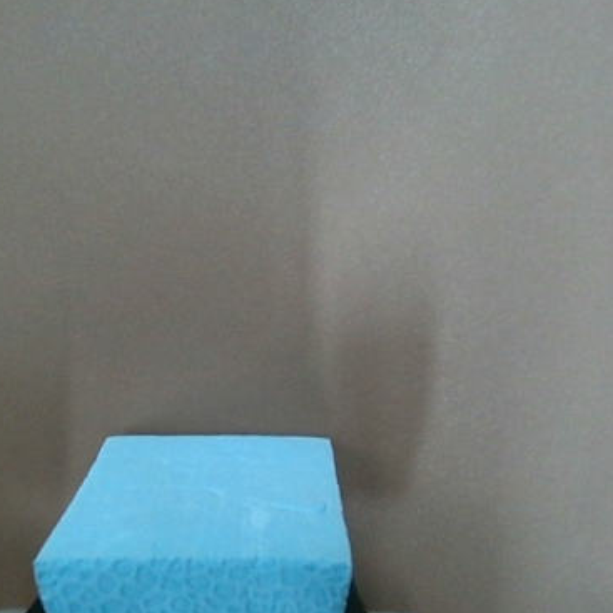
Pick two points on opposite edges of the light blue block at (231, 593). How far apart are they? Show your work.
True size ≈ 5.6 cm
Edge pixels: (40, 593), (346, 593)
Size in the image = 346 - 40 = 306 px
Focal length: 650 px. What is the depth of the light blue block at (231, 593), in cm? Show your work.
Depth = focal length · true size / size in the image = 650 · 5.6 / 306 = 11.9 cm
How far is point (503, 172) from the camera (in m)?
0.155
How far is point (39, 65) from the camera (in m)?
0.157
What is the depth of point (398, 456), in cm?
17.1
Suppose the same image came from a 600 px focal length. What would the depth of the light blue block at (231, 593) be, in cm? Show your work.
Depth = focal length · true size / size in the image = 600 · 5.6 / 306 = 11.0 cm
